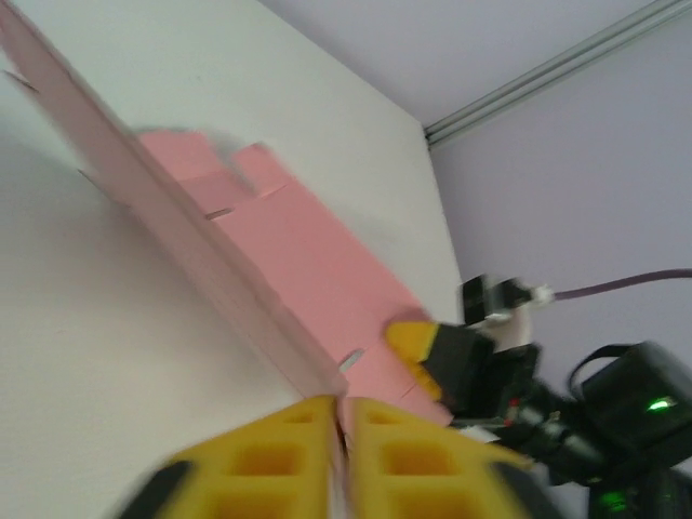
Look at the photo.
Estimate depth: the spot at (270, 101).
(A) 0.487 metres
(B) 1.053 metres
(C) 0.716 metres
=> A
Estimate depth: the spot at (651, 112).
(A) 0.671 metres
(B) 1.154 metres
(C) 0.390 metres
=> A
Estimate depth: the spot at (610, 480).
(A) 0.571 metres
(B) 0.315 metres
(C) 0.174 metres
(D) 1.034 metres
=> B
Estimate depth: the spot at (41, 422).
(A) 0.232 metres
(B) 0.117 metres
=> A
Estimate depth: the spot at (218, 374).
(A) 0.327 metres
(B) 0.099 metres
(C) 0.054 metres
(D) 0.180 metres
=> A
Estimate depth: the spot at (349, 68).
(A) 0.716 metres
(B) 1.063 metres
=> A
